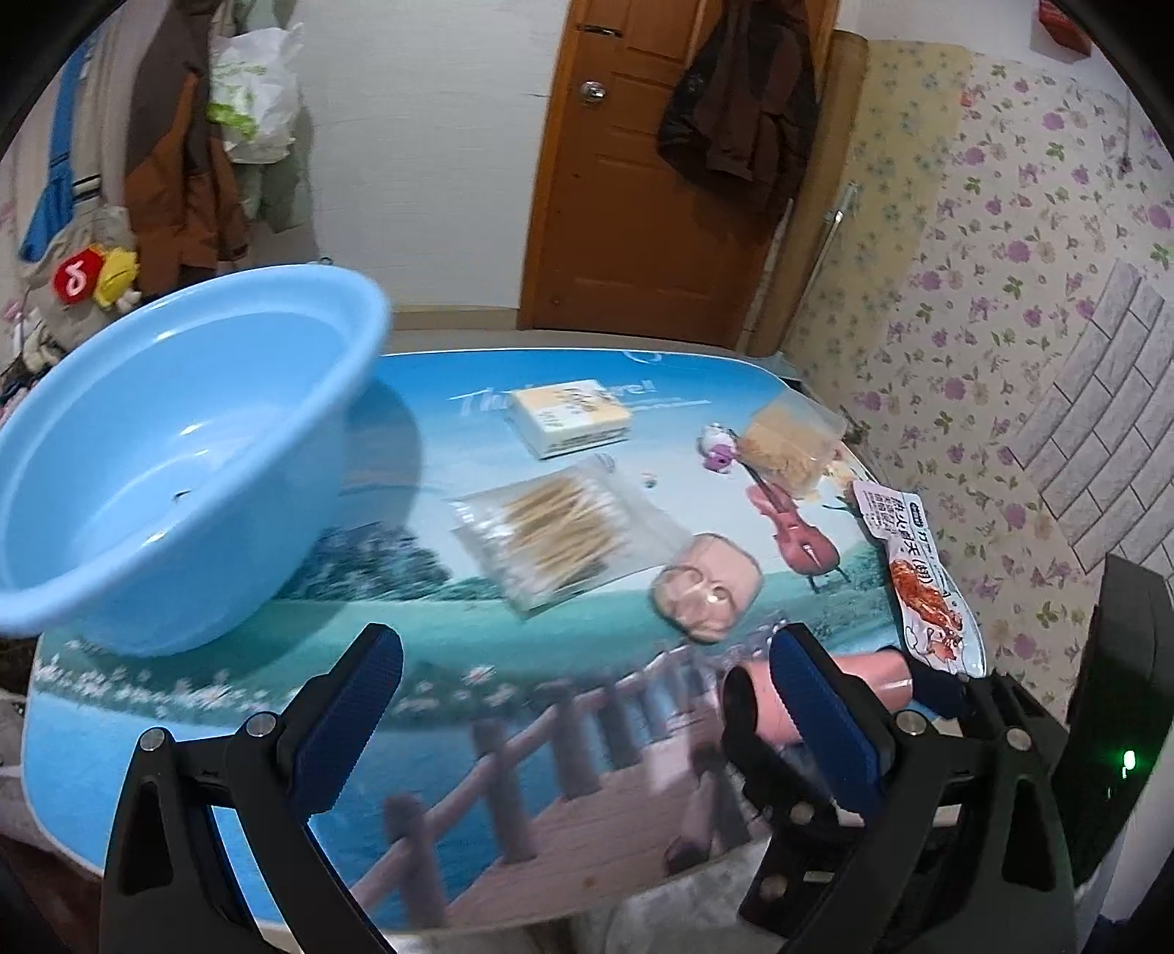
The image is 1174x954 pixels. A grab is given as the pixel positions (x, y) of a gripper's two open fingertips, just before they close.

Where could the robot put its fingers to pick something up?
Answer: [[510, 478], [624, 594]]

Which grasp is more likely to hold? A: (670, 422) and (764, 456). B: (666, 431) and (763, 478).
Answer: B

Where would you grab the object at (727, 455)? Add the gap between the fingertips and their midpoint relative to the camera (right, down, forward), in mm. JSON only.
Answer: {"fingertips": [[686, 451], [743, 459]], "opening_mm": 41, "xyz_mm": [85, -27, 287]}

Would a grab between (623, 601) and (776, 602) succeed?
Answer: Yes

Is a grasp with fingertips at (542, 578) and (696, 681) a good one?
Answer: No

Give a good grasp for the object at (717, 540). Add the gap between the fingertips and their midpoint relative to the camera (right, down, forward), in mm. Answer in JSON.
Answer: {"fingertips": [[655, 558], [754, 638]], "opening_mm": 61, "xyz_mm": [54, 47, 200]}

